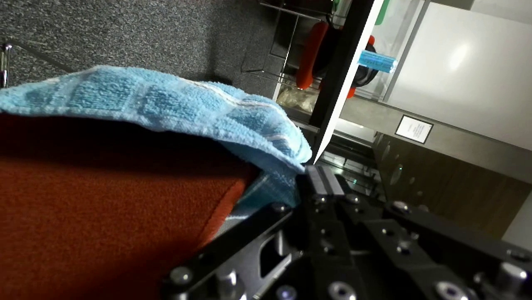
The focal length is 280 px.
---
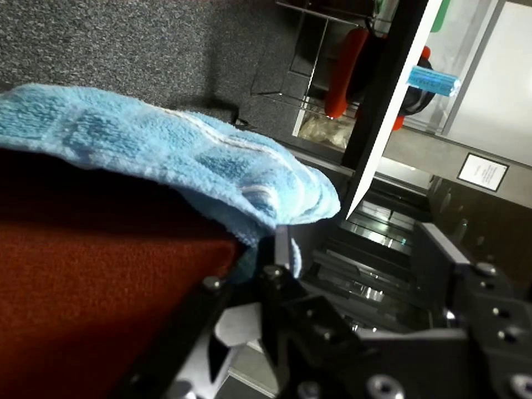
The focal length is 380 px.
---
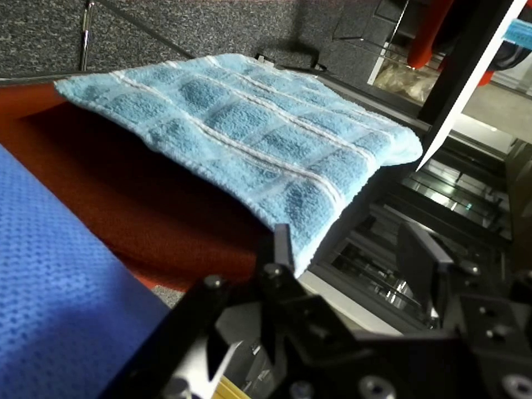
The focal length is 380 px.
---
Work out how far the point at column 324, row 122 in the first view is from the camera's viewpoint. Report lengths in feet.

3.7ft

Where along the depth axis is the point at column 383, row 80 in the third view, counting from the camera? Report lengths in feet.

9.2ft

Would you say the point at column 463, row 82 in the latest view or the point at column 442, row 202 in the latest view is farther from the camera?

the point at column 442, row 202 in the latest view

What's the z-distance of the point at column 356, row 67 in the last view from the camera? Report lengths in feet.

8.1ft

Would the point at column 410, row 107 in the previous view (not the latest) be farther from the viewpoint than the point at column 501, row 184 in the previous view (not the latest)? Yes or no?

no

